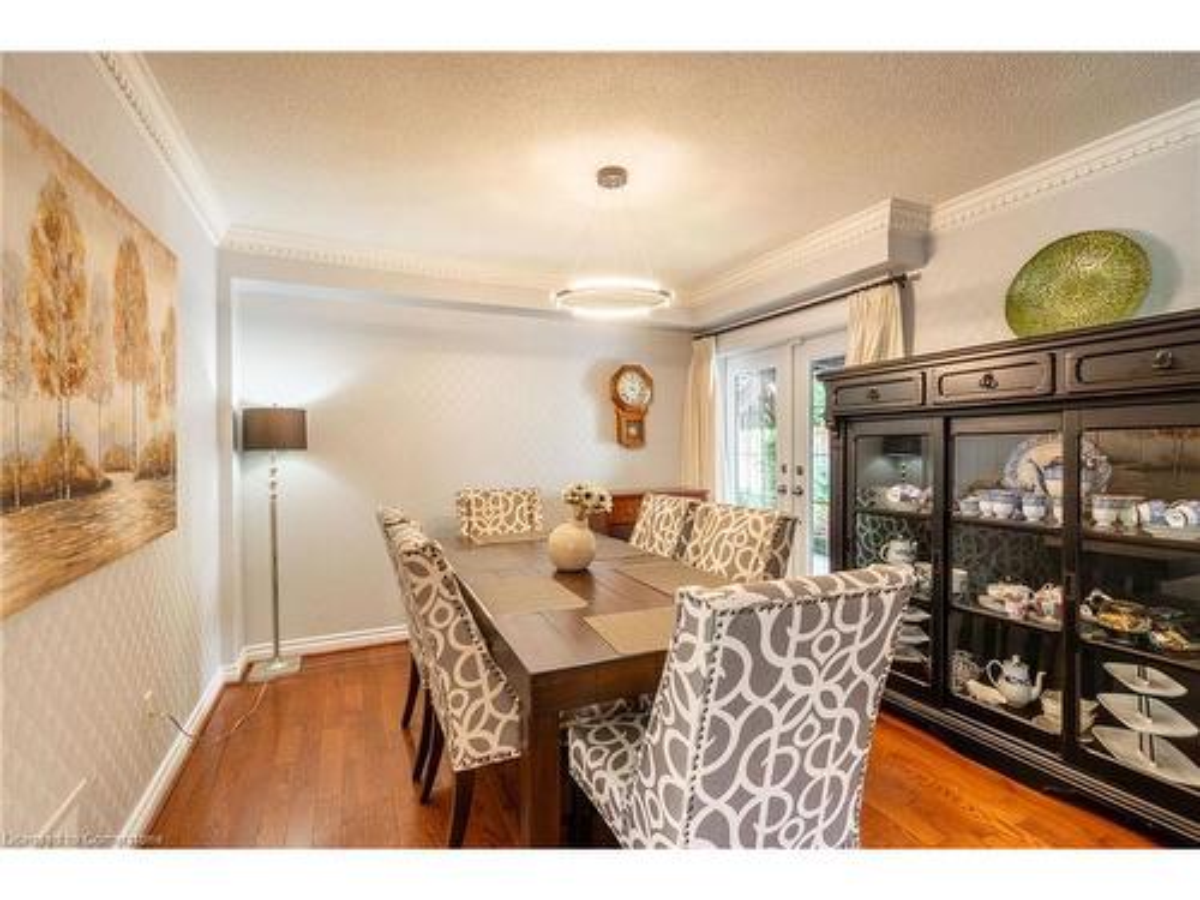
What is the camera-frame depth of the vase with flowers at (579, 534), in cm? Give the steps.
Edge pixels: (593, 484), (562, 572)
Real span parallel to the image plane ≈ 37.8 cm
Span in the image = √((593 − 562)² + (572 − 484)²) = 93 px
Focal length ≈ 530 px
Depth = focal length × real span ÷ span in the image = 530 × 37.8 ÷ 93 = 215.4 cm
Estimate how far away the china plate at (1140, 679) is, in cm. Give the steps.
Edge pixels: (1105, 672), (1186, 688)
Real span parallel to the image plane ≈ 27.1 cm
Span in the image = √((1186 − 1105)² + (688 − 672)²) = 83 px
Depth = focal length × real span ÷ span in the image = 530 × 27.1 ÷ 83 = 173.0 cm
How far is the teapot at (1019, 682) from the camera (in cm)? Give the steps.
Edge pixels: (985, 673), (1046, 673)
Real span parallel to the image plane ≈ 24.0 cm
Span in the image = 1046 − 985 = 61 px
Depth = focal length × real span ÷ span in the image = 530 × 24.0 ÷ 61 = 208.5 cm
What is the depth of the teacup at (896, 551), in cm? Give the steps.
Edge pixels: (881, 551), (916, 551)
Real span parallel to the image plane ≈ 16.2 cm
Span in the image = 916 − 881 = 35 px
Depth = focal length × real span ÷ span in the image = 530 × 16.2 ÷ 35 = 245.3 cm
